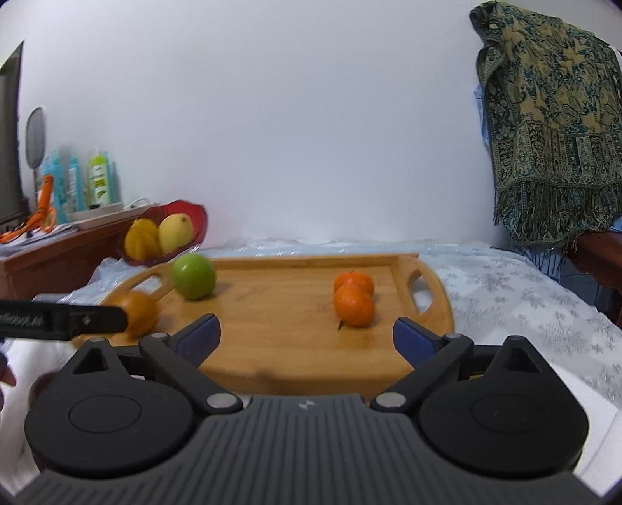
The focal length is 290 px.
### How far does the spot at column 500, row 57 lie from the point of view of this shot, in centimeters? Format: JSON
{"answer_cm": 48.0}

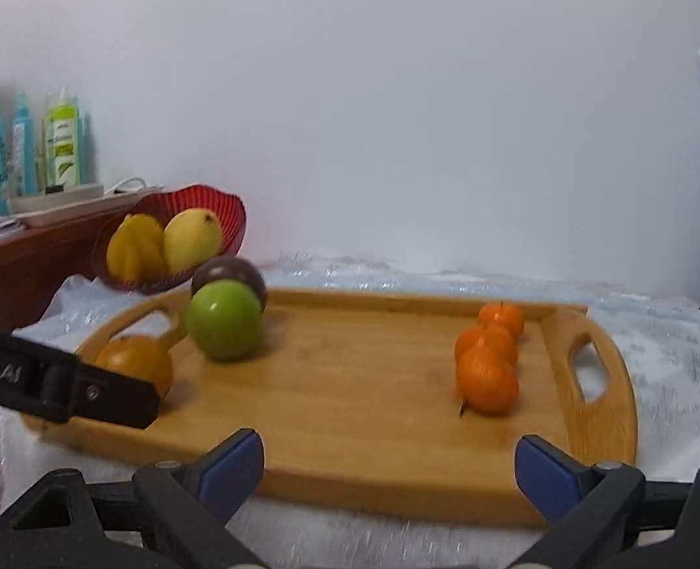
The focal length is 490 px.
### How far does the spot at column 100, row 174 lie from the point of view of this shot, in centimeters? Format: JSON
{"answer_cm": 89.4}

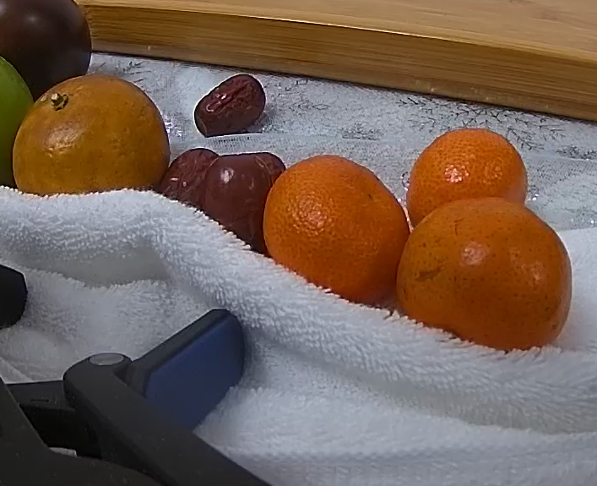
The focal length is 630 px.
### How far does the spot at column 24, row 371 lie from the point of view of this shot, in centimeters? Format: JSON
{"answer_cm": 15.7}

